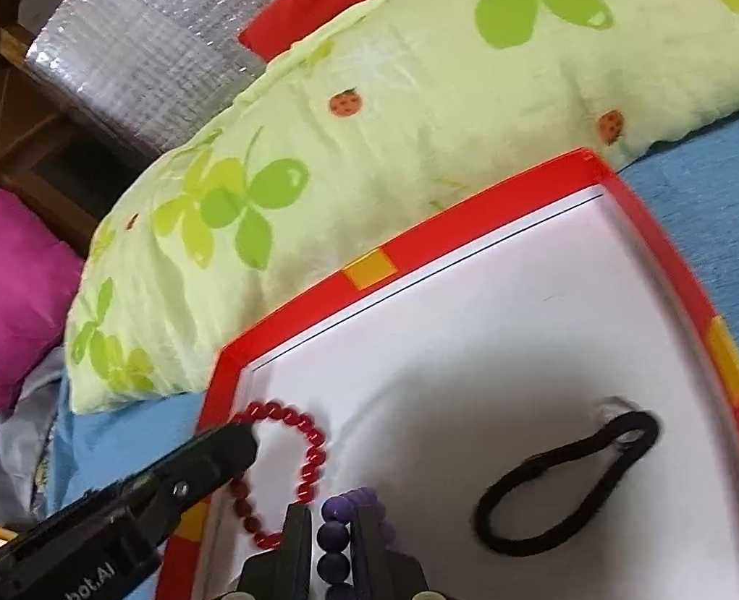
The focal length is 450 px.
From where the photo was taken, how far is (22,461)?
0.51 metres

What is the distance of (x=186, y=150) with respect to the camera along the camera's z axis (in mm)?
447

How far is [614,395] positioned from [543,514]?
1.92 inches

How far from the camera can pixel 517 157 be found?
0.21m

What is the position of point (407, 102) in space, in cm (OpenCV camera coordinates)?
(2.2, -10.7, 22.1)

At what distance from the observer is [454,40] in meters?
0.20

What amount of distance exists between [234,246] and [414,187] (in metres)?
0.13

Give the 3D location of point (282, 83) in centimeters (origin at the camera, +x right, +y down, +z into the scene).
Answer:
(-5.6, -15.9, 28.9)

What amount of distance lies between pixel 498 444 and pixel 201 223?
0.24 m

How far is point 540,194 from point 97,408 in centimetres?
43.1

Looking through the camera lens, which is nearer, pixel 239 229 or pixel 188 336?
pixel 239 229

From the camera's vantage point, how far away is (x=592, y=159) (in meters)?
0.19

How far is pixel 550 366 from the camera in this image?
0.16 meters

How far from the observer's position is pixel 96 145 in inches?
33.17

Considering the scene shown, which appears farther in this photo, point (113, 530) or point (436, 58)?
point (436, 58)

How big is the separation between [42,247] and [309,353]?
2.170 feet

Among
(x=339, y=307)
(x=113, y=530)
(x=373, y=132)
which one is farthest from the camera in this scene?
(x=339, y=307)

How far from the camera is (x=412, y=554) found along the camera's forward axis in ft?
0.47

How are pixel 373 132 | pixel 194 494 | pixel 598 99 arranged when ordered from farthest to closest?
pixel 373 132, pixel 598 99, pixel 194 494

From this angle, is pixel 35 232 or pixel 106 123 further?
pixel 106 123

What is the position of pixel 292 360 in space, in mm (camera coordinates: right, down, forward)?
(-48, 38, 276)

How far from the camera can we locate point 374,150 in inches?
9.22

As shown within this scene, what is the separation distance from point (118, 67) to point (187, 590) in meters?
0.94
